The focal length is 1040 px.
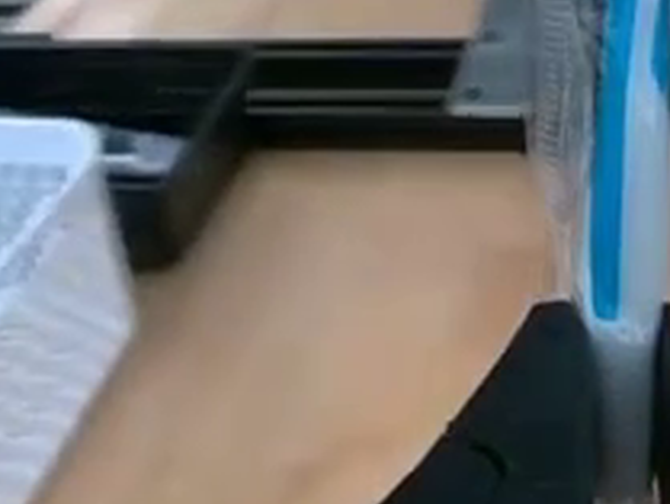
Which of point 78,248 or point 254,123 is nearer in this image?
point 78,248

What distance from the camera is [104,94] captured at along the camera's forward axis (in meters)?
0.53

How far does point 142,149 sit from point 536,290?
0.635ft

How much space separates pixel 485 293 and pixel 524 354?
0.32m

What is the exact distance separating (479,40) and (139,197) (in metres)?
0.19

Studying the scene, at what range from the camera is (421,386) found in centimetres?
37.4

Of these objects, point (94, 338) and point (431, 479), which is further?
point (94, 338)

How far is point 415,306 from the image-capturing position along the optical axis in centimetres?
40.5

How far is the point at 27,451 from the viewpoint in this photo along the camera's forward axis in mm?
358

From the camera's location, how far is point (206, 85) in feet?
1.68

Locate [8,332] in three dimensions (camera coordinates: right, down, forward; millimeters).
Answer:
(-95, 23, 338)

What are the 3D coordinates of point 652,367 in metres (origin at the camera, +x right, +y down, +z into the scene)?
(0.029, 0.011, 0.091)

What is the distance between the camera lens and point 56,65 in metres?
0.53

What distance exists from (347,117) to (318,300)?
0.347 ft

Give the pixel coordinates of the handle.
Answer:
(610, 56)

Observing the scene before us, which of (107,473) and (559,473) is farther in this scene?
(107,473)

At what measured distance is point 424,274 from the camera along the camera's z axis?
419mm

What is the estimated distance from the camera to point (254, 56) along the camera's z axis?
0.49 m
